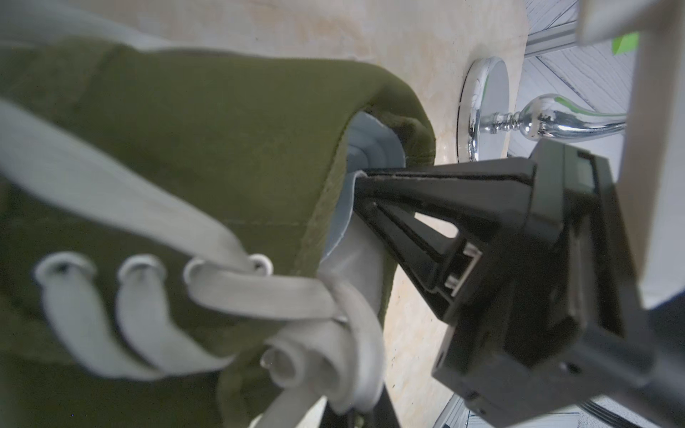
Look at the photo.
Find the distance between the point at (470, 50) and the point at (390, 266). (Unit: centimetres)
29.0 cm.
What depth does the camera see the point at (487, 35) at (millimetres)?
311 mm.
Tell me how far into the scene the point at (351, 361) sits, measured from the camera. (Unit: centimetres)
6.9 cm.
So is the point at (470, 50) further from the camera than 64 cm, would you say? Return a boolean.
False
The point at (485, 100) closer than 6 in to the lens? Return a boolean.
False
